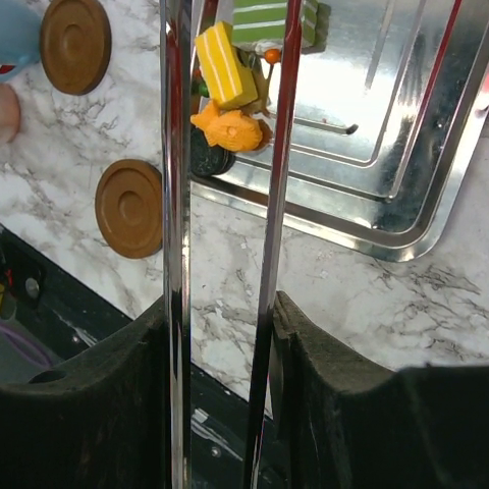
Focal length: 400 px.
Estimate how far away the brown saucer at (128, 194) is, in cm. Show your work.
Actual span ~ 10.6 cm
Edges: (128, 160), (128, 257)
Span in pixels = 257 - 160 = 97 px
Distance = focal length * actual span / span in pixels = 400 * 10.6 / 97 = 43.7 cm
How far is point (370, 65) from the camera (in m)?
0.30
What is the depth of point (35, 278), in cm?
56.1
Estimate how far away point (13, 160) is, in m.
0.55
